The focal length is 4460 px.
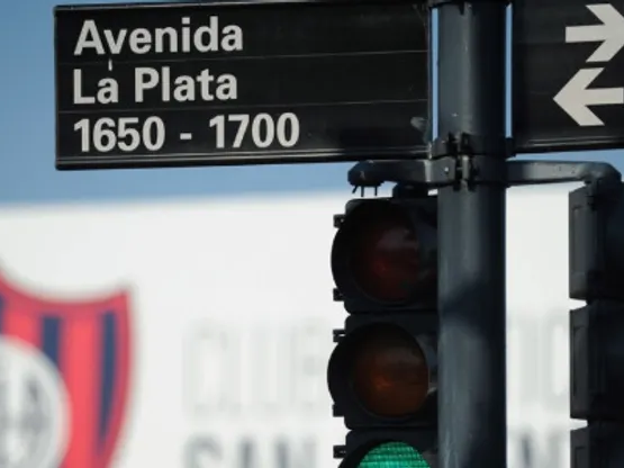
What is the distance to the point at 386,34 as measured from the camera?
39.2 feet

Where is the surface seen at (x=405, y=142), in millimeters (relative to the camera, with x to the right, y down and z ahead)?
(246, -242, 11766)

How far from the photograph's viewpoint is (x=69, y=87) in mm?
12265

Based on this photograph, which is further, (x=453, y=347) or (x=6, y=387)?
(x=6, y=387)

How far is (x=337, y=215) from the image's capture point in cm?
1146

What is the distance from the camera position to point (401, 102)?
11.8m

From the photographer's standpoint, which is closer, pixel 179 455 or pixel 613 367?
pixel 613 367

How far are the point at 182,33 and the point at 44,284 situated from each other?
2163 centimetres

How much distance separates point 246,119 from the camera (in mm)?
12101

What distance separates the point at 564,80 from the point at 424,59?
22.0 inches

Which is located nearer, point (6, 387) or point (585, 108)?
point (585, 108)

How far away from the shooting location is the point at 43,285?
33811 mm

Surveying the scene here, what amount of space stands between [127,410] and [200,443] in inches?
37.9

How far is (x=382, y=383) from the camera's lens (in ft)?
36.2

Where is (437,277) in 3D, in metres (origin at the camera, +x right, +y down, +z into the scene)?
(0.31, 0.11, 11.09)

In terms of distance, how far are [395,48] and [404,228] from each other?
2.67ft

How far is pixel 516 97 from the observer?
1148cm

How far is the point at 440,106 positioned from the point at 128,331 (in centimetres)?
2202

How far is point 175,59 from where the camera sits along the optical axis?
40.2 ft

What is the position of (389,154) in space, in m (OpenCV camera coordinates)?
(0.20, -0.21, 11.77)

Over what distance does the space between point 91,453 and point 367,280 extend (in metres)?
22.4
